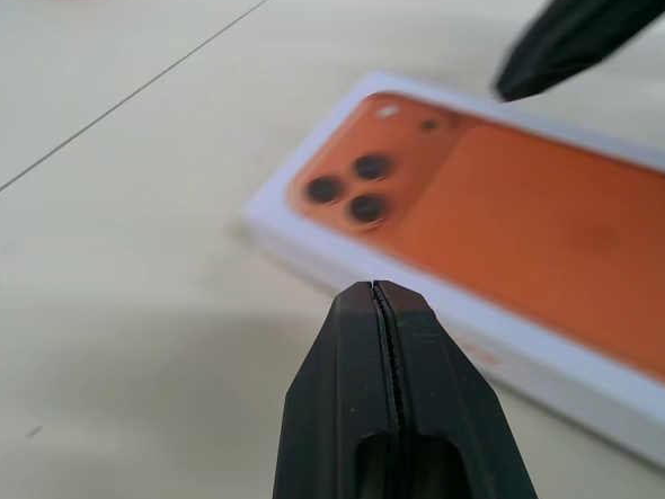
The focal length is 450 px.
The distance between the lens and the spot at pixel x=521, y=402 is 0.134 meters.
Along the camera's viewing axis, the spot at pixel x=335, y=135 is 0.185 meters out.
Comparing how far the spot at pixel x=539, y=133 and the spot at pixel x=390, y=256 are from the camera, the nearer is the spot at pixel x=390, y=256.
